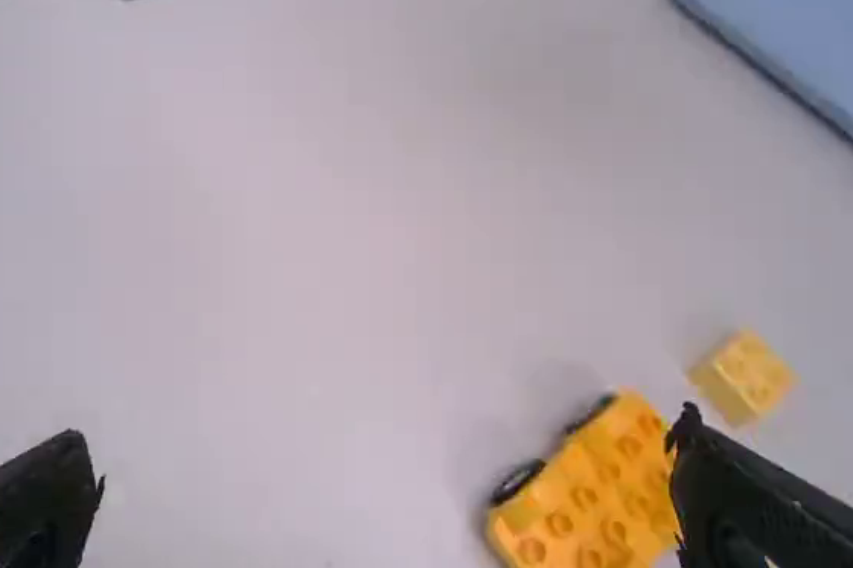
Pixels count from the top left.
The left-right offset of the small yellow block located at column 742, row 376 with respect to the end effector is 17.3 cm right.
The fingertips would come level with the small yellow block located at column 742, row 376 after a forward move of 15.7 cm.
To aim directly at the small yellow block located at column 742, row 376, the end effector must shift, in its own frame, down.
